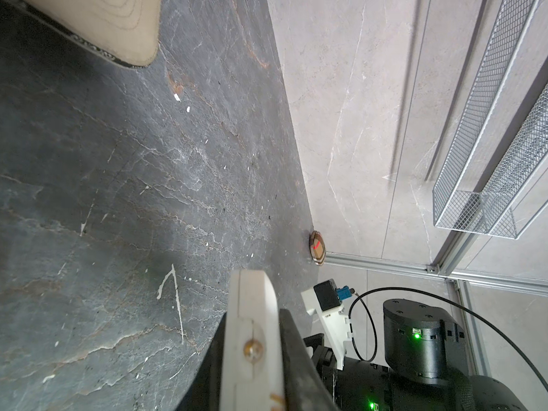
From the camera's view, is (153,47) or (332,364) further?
(332,364)

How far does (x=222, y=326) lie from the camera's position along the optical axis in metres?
0.08

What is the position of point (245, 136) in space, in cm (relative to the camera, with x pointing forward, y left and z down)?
(29.2, 3.7, -8.4)

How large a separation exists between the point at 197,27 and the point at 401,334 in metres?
0.35

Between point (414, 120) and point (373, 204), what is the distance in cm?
26.9

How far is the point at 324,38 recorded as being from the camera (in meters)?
0.39

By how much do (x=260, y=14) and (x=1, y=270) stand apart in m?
0.37

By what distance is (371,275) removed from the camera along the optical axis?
0.94m

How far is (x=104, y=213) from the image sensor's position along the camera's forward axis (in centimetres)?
12.9

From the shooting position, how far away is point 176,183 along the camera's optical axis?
0.18 meters

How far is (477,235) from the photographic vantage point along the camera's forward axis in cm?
65.1

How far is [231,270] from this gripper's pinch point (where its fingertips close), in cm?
18.4

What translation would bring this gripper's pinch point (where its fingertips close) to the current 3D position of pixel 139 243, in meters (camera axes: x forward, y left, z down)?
(0.056, 0.085, -0.022)

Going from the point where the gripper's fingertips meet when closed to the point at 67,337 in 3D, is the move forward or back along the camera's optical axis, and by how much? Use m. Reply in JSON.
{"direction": "forward", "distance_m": 0.019}

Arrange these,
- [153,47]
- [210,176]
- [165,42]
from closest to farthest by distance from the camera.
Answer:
1. [153,47]
2. [165,42]
3. [210,176]

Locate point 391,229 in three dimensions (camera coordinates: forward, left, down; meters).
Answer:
(0.774, -0.376, 0.071)

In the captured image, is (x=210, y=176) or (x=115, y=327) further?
(x=210, y=176)

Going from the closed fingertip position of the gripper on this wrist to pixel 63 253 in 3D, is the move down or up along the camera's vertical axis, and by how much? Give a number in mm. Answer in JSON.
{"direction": "up", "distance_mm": 24}

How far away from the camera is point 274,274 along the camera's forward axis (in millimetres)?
422

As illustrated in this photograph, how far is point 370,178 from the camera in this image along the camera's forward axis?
2.033ft

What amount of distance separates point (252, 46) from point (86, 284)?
308mm

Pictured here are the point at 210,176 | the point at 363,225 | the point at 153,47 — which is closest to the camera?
the point at 153,47

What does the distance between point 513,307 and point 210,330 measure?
3.270ft

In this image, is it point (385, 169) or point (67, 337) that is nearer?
point (67, 337)

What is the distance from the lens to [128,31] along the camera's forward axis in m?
0.11

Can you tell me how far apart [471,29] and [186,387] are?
55.5 cm

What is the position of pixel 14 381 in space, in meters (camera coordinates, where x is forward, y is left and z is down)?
(0.097, 0.115, 0.073)
